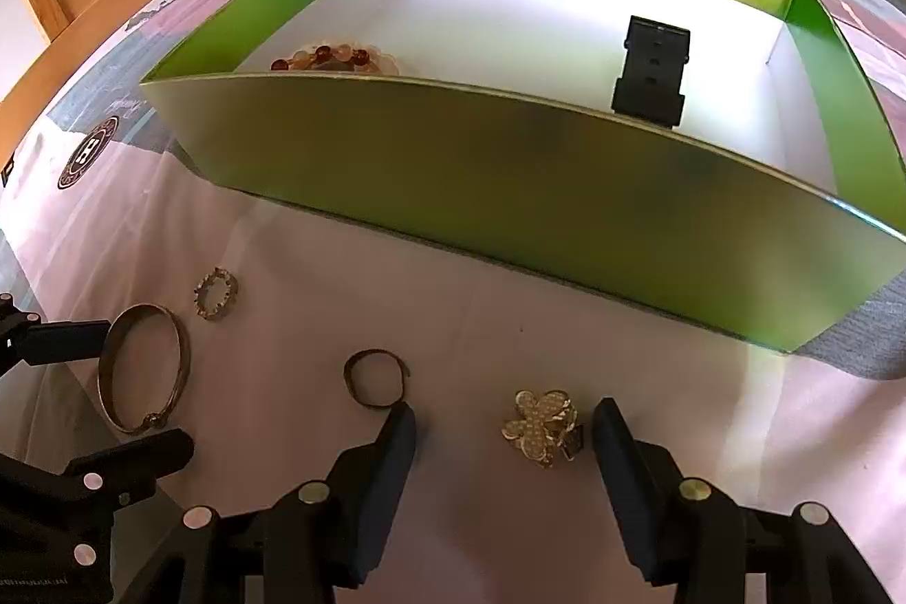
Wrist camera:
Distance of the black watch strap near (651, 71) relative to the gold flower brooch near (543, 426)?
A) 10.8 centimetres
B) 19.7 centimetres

A)

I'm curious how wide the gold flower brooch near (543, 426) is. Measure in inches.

0.9 inches.

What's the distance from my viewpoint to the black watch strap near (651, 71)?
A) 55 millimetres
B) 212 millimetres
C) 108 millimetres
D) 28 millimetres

C)

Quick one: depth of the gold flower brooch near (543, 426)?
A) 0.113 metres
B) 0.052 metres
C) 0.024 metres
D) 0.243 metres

A)

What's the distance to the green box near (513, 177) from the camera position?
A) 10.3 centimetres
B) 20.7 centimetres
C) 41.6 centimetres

A)

